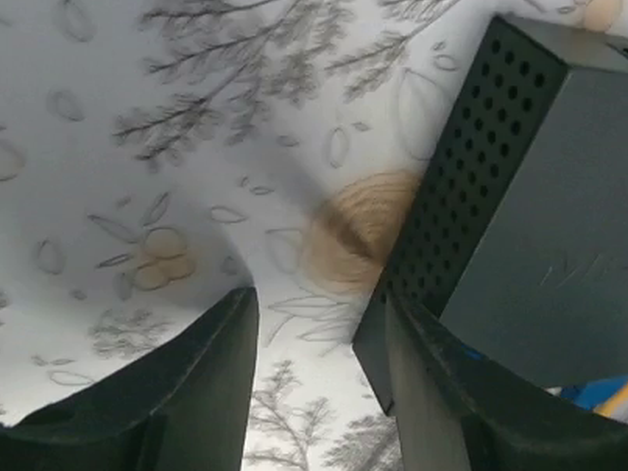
The z-distance from the camera to pixel column 483, row 281 is 137 mm.
The camera sees pixel column 374, row 201 at a depth of 143 mm.
From where the picture was taken, pixel column 606, row 167 is about 126 mm away.
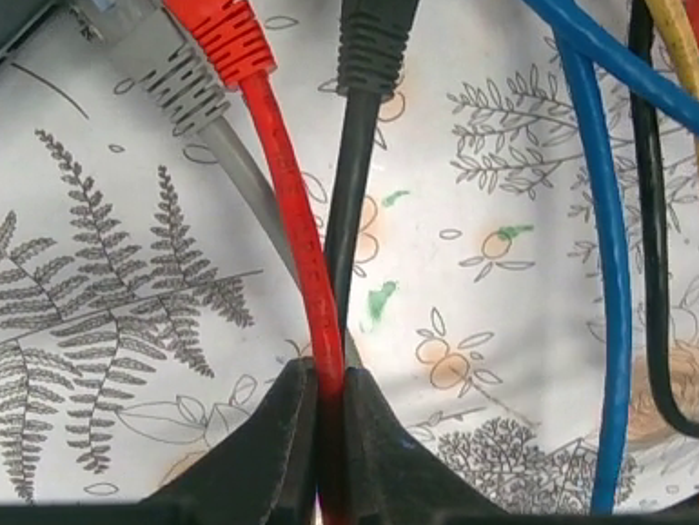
The z-distance from the camera to pixel column 442, row 335 is 209 mm.
The camera sees pixel column 560, row 271 at a depth of 209 mm.
From where the picture was taken, pixel column 246, row 458 is about 92 mm away.
